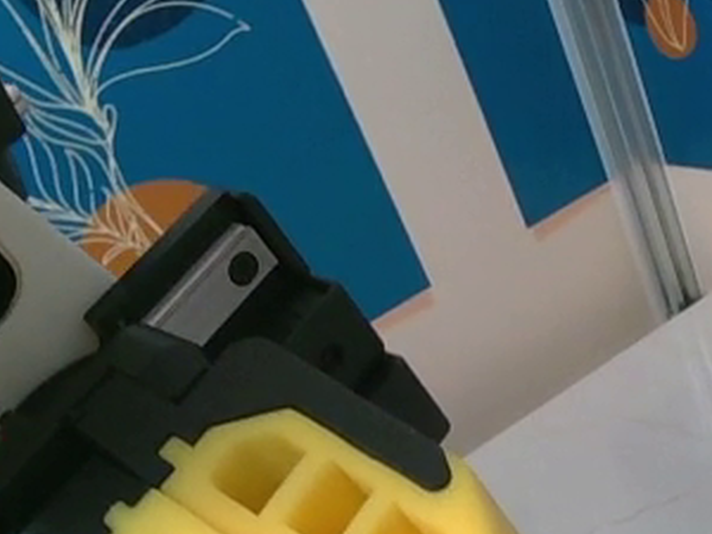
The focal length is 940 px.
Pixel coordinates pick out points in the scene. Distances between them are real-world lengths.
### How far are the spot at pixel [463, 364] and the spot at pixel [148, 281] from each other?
0.706 metres

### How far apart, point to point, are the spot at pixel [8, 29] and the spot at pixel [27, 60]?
0.022 metres

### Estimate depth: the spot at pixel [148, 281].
0.168 metres

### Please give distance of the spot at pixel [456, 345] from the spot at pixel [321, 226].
0.170 metres

